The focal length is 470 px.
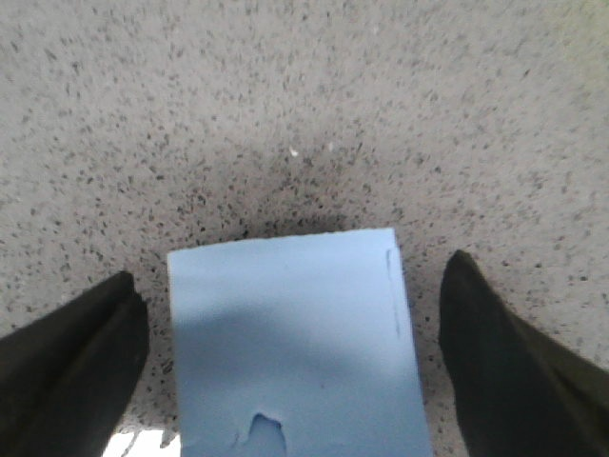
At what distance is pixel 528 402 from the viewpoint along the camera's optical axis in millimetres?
75

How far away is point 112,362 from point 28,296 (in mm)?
99

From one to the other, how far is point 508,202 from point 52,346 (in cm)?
17.3

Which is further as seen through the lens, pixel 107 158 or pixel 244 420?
pixel 107 158

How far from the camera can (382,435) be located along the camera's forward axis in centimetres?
11.0

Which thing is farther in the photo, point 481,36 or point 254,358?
point 481,36

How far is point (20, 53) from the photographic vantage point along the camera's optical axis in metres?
0.186

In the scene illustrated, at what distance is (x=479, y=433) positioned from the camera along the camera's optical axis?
8.9 cm

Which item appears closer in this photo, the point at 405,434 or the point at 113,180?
the point at 405,434

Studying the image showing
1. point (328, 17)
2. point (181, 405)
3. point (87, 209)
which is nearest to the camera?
point (181, 405)

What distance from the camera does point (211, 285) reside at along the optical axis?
0.376ft

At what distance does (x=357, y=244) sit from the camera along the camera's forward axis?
0.398ft

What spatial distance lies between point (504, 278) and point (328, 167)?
0.268ft

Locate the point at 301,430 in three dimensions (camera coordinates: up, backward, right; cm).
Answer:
(-5.2, -10.9, -0.1)

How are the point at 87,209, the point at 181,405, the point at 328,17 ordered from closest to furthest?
1. the point at 181,405
2. the point at 87,209
3. the point at 328,17

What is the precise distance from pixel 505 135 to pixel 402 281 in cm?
11.1

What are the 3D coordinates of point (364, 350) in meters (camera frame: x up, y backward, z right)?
(-0.035, -0.115, 0.015)

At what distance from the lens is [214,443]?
10.6 centimetres

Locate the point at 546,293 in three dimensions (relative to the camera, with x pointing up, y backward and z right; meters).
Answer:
(-0.034, -0.184, 0.095)

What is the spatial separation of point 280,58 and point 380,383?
0.452ft

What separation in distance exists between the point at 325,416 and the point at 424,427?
2.4 centimetres

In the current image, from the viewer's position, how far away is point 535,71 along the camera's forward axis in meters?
0.209

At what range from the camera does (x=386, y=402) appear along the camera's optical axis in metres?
0.112
